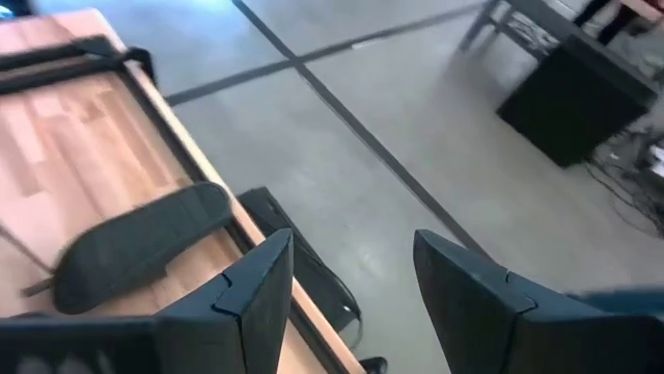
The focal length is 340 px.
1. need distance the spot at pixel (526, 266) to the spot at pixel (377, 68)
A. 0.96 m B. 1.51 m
B
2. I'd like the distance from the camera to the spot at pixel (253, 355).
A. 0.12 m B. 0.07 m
B
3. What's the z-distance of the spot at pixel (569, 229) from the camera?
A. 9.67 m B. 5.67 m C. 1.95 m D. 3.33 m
C
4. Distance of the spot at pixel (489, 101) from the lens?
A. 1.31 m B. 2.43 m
B
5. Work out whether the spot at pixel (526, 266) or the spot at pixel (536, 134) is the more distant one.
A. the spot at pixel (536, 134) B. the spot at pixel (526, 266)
A
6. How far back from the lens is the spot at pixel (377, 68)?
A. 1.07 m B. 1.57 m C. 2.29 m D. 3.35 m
C
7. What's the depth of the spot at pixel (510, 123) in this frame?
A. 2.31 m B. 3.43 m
A
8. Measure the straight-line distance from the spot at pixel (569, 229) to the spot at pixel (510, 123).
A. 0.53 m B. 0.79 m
B
